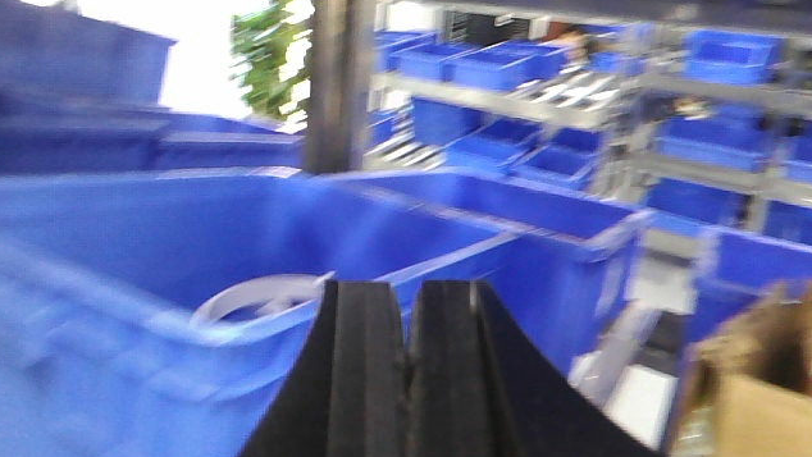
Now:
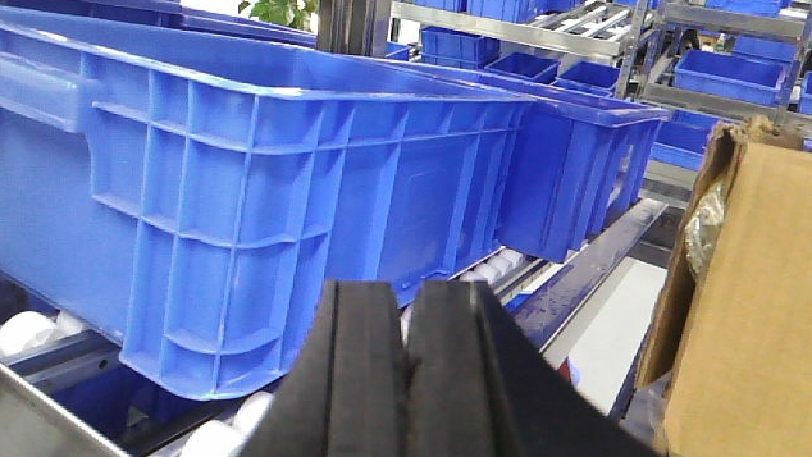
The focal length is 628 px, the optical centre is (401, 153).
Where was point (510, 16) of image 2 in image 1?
[493, 85]
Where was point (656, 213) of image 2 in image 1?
[651, 321]
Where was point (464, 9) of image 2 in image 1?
[447, 79]
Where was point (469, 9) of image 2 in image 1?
[452, 79]
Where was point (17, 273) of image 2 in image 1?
out of view
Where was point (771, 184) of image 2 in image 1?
[758, 426]
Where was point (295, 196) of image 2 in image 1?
hidden
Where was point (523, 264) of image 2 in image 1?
hidden
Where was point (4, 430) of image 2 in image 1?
out of view
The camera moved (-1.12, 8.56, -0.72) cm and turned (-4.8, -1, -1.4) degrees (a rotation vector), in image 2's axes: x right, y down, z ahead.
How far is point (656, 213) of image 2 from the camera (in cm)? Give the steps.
In image 1: (651, 321)
Lens distortion: small
Corrected for the turn = (651, 321) rotated by (4.8, 1, 1.4) degrees = (655, 273)
Disparity in y = 273 - 213 = 60 px
Pixels from centre = 273 - 153 = 120 px
Depth = (focal length * move down - pixels from centre * move ahead) / disparity = (628 * 8.56 - 120 * (-0.72)) / 60 = (5375.68 - (-86.4)) / 60 = 5462.08 / 60 = 91.0 cm
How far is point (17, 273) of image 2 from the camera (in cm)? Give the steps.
In image 1: out of view, so can't triangulate
Estimated depth ≈ 39.5 cm
